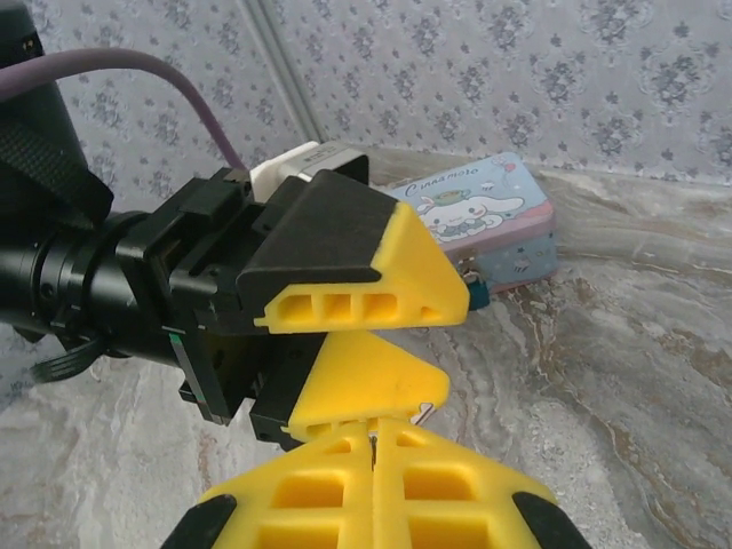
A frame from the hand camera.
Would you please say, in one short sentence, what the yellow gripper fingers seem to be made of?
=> The yellow gripper fingers seem to be made of plastic.
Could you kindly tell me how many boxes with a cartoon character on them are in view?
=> Just one box.
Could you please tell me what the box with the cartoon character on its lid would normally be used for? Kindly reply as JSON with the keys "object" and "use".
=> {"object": "box with a cartoon character on its lid", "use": "storing small items"}
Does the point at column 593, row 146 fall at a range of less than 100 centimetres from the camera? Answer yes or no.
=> yes
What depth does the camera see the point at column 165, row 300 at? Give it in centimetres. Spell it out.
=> fourteen centimetres
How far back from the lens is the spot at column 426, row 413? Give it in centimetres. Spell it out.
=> seventeen centimetres
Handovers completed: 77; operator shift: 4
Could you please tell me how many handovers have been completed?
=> 77 handovers
